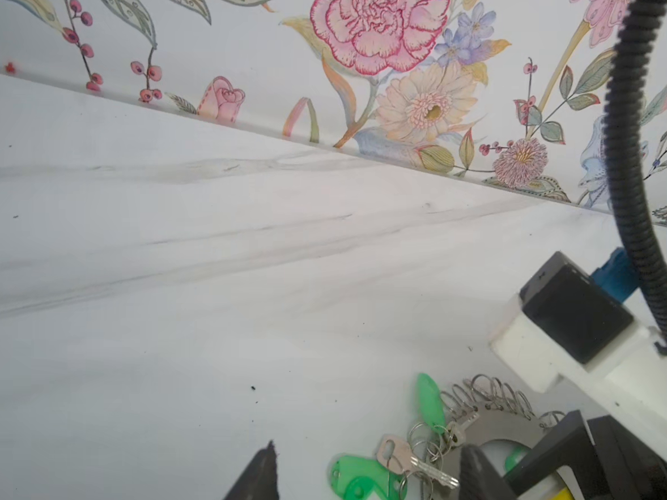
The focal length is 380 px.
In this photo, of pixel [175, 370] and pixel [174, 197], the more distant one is pixel [174, 197].
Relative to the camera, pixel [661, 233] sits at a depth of 0.620 m.
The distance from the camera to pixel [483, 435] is 0.271 m.
